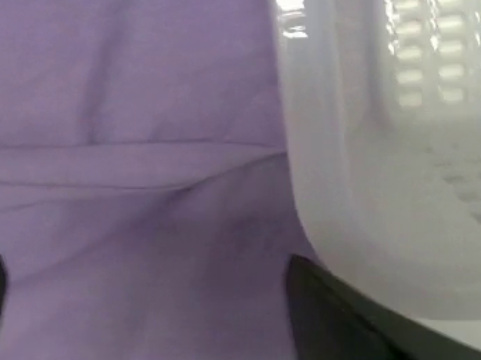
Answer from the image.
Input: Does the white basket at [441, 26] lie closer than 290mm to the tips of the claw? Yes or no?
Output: yes
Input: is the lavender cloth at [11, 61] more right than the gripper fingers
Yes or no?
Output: no
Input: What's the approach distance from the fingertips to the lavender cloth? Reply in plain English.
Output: Projected onto the approach axis, the distance from the fingertips to the lavender cloth comes to 124mm.
